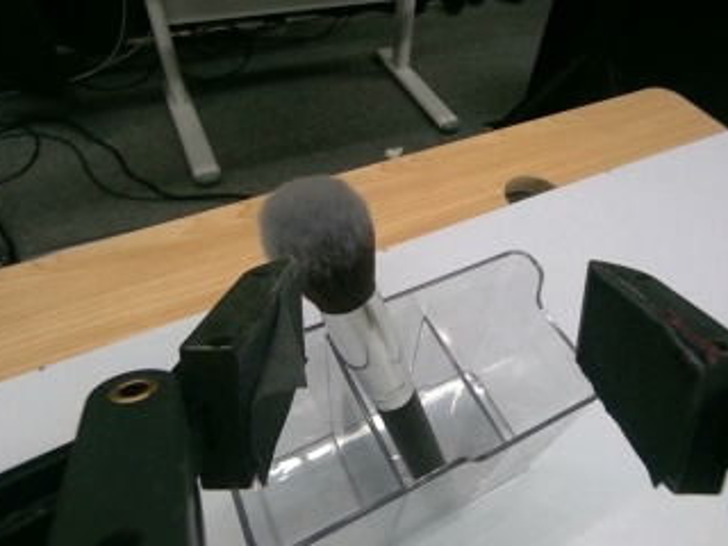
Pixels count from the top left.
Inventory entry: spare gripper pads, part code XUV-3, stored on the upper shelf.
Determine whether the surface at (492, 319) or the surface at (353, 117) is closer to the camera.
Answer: surface at (492, 319)
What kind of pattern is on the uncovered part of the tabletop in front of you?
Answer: Light wood grain
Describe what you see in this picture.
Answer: A makeup brush with a silver ferrule stands in a clear divided organizer on a white-covered table, between the two dark jaws of a gripper.
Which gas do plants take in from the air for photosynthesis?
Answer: Carbon dioxide
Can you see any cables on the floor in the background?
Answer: Yes, dark cables
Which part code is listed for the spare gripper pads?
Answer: XUV-3
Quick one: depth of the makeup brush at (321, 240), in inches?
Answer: 5.0
